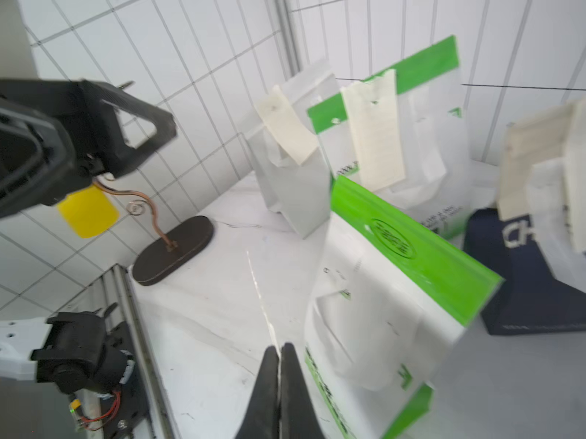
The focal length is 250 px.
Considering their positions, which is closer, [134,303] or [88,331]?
[88,331]

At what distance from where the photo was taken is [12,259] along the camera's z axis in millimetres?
490

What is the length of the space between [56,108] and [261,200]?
495 mm

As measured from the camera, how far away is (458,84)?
328 mm

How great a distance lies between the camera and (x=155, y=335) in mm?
459

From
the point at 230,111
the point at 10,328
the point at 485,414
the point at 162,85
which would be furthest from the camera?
the point at 230,111

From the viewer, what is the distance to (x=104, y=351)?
36.2 centimetres

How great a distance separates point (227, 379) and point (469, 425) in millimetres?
310

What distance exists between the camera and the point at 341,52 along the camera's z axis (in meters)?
0.638

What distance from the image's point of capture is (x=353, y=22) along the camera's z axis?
0.571 meters

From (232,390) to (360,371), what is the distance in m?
0.242

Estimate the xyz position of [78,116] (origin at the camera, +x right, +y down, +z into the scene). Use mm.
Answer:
(-157, -70, 169)

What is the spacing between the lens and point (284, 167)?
0.462 meters

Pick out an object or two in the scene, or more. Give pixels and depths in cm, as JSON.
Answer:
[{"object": "navy bag", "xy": [545, 304], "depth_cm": 27.0}]

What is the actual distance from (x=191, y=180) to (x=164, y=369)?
45.0 centimetres

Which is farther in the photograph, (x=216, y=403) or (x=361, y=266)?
(x=216, y=403)

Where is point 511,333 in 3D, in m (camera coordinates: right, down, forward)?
(0.267, 0.130, 0.319)

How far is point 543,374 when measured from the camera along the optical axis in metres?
0.295
